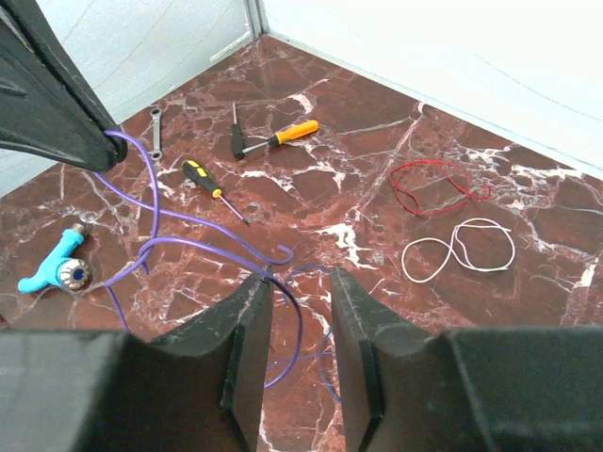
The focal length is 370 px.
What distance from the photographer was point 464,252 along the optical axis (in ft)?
1.49

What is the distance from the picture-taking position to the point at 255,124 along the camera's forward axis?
634 millimetres

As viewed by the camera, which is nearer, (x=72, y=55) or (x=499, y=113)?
(x=499, y=113)

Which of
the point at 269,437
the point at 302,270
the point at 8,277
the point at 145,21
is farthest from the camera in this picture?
the point at 145,21

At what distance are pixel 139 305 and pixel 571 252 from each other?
0.53m

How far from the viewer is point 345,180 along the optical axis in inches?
21.37

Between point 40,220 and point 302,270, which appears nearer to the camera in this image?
point 302,270

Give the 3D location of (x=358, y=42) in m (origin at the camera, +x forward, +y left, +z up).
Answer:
(0.680, -0.101, 0.345)

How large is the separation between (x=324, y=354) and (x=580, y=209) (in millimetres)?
378

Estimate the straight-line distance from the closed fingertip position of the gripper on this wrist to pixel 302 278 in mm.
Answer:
313

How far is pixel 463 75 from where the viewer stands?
1.881ft

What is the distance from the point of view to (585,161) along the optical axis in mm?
516

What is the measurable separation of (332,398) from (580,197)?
0.41 meters

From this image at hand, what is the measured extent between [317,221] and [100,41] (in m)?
0.51

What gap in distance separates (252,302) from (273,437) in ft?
1.05

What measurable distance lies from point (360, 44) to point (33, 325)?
677 mm

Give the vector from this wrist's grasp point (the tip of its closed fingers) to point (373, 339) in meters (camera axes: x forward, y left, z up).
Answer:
(-0.075, -0.020, -0.004)

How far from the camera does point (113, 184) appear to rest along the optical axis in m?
0.59

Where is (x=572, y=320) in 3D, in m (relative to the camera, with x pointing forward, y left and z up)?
(0.395, -0.290, -0.099)

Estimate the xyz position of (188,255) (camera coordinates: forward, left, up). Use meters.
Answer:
(0.497, 0.155, -0.036)

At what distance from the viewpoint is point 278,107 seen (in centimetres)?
65.4

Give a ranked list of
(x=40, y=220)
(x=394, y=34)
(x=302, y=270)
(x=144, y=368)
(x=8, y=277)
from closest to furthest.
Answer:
(x=144, y=368) → (x=302, y=270) → (x=8, y=277) → (x=40, y=220) → (x=394, y=34)

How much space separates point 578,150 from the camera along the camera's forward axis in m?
0.52

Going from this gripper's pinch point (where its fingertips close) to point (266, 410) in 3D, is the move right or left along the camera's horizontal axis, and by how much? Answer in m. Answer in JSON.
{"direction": "left", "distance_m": 0.033}

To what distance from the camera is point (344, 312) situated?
95 millimetres

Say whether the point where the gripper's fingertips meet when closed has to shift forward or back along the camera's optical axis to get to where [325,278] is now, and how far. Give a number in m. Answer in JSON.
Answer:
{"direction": "forward", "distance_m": 0.307}
